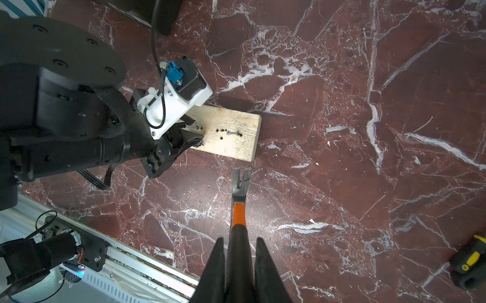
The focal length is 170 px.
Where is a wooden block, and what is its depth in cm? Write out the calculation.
Position in the image: (218, 120)
Endpoints: (190, 125), (257, 138)
Size in the image = √((257 − 190)² + (138 − 125)²) = 68 px
Real size ≈ 13.0 cm
Depth = focal length × real size ÷ size in the image = 170 × 13.0 ÷ 68 = 32.5 cm
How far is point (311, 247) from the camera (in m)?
0.320
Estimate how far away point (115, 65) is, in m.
0.131
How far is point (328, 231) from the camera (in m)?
0.313
